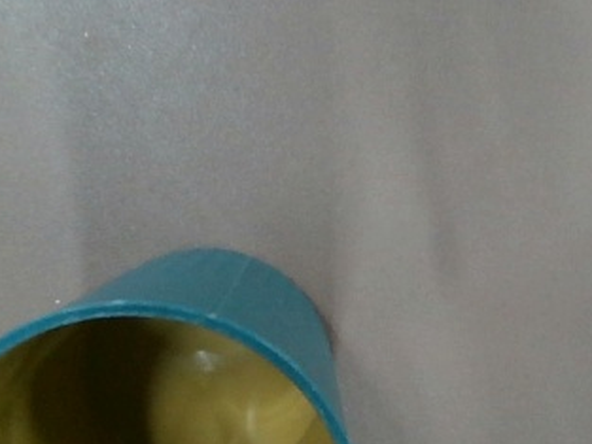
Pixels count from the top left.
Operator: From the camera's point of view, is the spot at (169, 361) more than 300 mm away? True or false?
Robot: false
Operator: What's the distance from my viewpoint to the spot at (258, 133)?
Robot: ~218 mm
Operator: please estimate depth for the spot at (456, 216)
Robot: ~219 mm
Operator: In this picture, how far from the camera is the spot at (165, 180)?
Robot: ~220 mm
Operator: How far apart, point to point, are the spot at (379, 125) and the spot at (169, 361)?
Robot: ~94 mm
